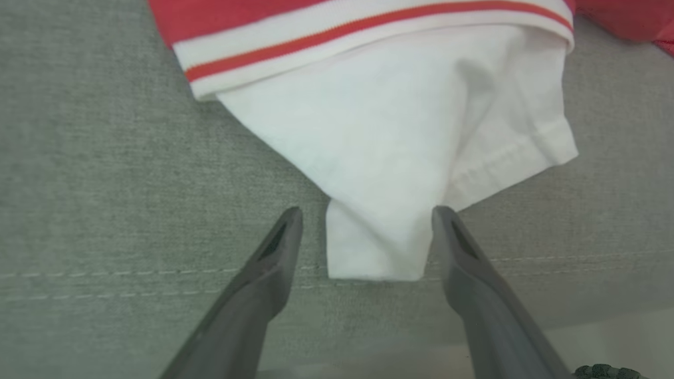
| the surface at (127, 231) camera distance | 11 cm |
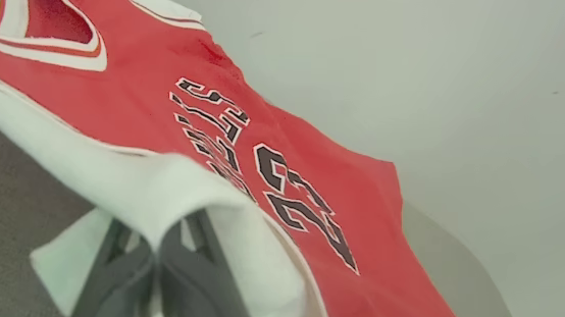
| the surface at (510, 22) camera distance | 71 cm |
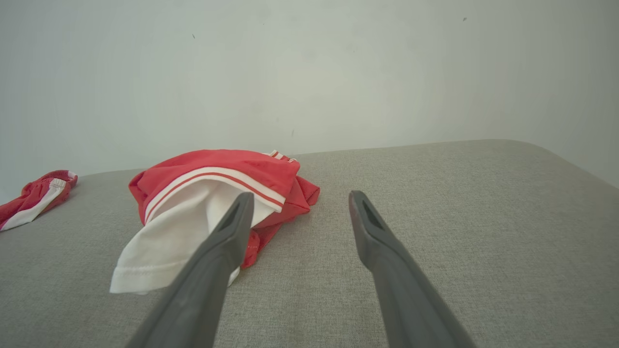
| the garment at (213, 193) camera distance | 19 cm |
